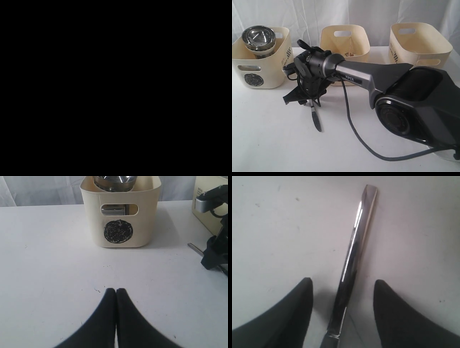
What depth does the camera see the spot at [418, 340] at? Use a full sentence.
The spot at [418, 340] appears at a camera distance of 7.0 centimetres.
Along the viewing direction, how far away is the spot at [327, 192]? Use a full sentence.
The camera is separated from the spot at [327, 192] by 14.0 centimetres.
How far apart are the spot at [418, 340] and the steel knife at [355, 240] in real space, point to point? Use a full sentence.
The real-world distance between the spot at [418, 340] and the steel knife at [355, 240] is approximately 8.2 centimetres.
Is the steel knife at [355, 240] in excess of 7 centimetres from the lens? Write 1 for yes and 0 for no.
1
Please report the distance between the lens and the spot at [308, 250]. Use a full sentence.
From where the picture was taken, the spot at [308, 250] is about 13.8 centimetres away.
Compute the depth of the spot at [439, 263] in camera coordinates. Use a full sentence.
The distance between the lens and the spot at [439, 263] is 14.2 centimetres.
distance from camera to the spot at [398, 214]? Use a full sentence.
The distance from the camera to the spot at [398, 214] is 14.3 centimetres.
Can you tell how far the spot at [284, 201] is from the camera? Use a full sentence.
The camera sees the spot at [284, 201] at a depth of 13.9 centimetres.
